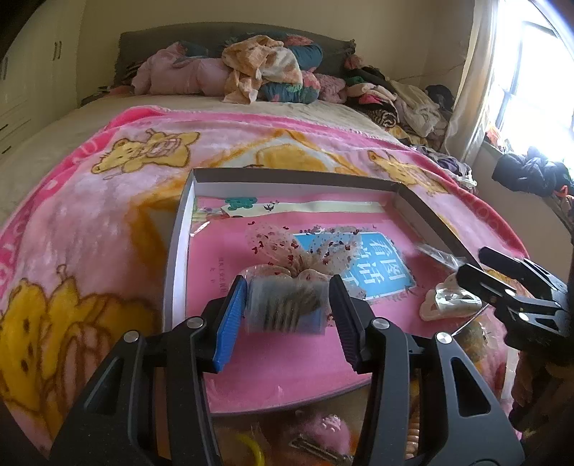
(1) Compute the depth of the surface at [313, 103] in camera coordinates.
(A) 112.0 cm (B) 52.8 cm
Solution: (A)
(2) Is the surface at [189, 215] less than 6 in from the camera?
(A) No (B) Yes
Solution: (A)
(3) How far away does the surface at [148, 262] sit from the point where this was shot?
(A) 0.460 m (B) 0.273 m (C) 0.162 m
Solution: (C)
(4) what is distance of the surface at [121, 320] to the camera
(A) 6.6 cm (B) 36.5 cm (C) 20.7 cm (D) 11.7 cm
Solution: (D)
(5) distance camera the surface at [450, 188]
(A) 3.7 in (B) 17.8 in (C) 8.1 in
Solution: (B)
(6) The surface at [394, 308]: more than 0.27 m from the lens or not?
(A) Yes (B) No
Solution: (B)
